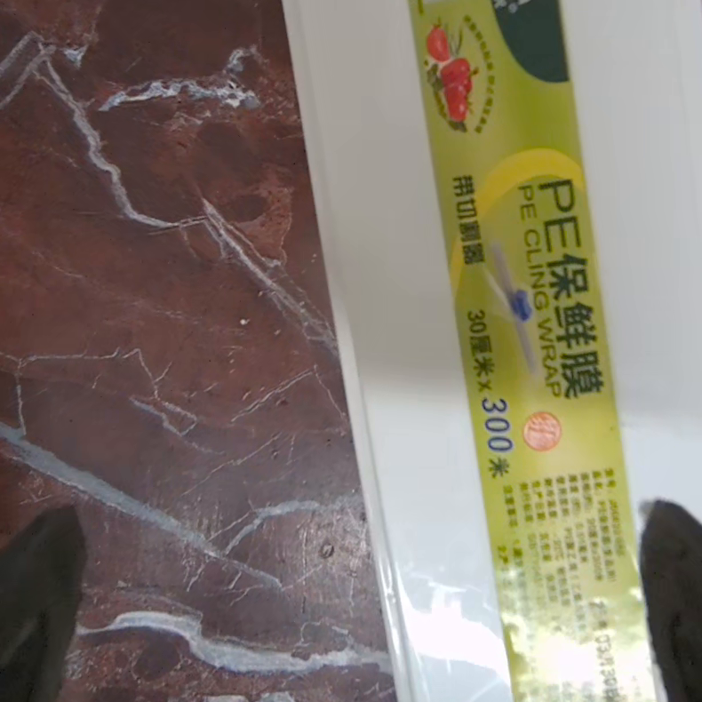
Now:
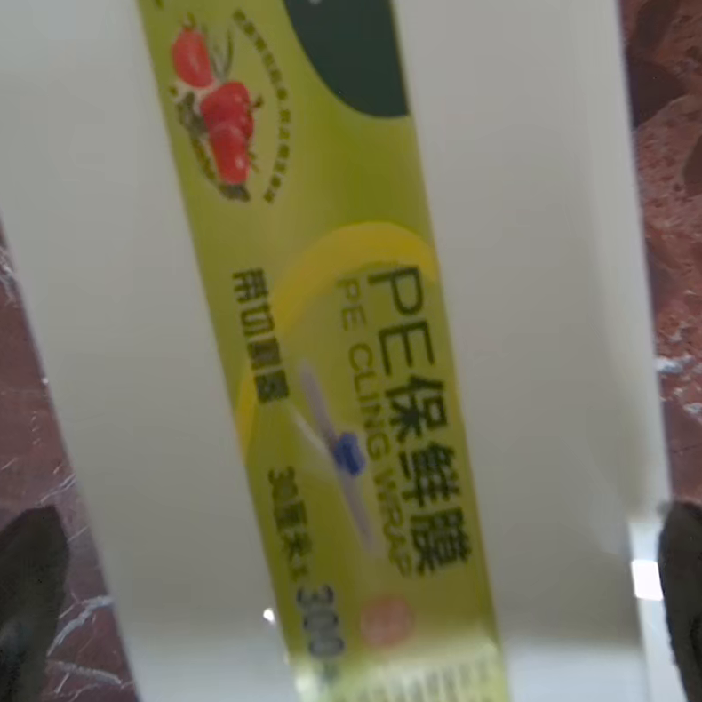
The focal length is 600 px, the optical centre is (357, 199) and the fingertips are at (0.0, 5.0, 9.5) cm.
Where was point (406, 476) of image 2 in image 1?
[559, 325]
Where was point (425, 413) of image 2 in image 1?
[573, 280]
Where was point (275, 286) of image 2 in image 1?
[479, 187]
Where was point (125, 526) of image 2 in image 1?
[377, 340]
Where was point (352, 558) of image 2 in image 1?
[520, 380]
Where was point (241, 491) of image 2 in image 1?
[450, 323]
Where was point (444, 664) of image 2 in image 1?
[582, 469]
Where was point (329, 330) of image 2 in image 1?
[512, 218]
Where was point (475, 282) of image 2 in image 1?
[612, 194]
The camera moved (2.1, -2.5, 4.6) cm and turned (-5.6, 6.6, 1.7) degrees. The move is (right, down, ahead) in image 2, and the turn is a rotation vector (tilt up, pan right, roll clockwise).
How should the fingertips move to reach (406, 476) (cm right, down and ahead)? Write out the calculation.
Match in image 1: (559, 325)
Lens distortion: small
Corrected for the turn = (559, 325) rotated by (5.6, -6.6, -1.7) degrees = (485, 257)
Disparity in y = 257 − 476 = -219 px
Pixels from centre = 257 − 199 = 58 px
Depth = (focal length × move down − pixels from centre × move ahead) / disparity = (600 × (-2.5) − 58 × 4.6) / (-219) = (-1500 − 266.8) / (-219) = -1766.8 / (-219) = 8.1 cm
Right of the camera ≈ 0.7 cm
Down from the camera ≈ 3.5 cm
From the fingertips = (right, down, depth) − fingertips = (0.7, 3.5, 8.1) − (0.0, 5.0, 9.5) = (0.7, -1.5, -1.4) cm
Is that point where the fingertips would close? no
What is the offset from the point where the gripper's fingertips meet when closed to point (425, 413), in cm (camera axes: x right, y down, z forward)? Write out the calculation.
Match in image 1: (573, 280)
Lens distortion: small
Corrected for the turn = (573, 280) rotated by (5.6, -6.6, -1.7) degrees = (498, 214)
Disparity in y = 214 − 413 = -199 px
Pixels from centre = 214 − 199 = 15 px
Depth = (focal length × move down − pixels from centre × move ahead) / disparity = (600 × (-2.5) − 15 × 4.6) / (-199) = (-1500 − 69) / (-199) = -1569 / (-199) = 7.9 cm
Right of the camera ≈ 0.9 cm
Down from the camera ≈ 2.6 cm
From the fingertips = (right, down, depth) − fingertips = (0.9, 2.6, 7.9) − (0.0, 5.0, 9.5) = (0.9, -2.4, -1.6) cm
Is that point where the fingertips would close? no
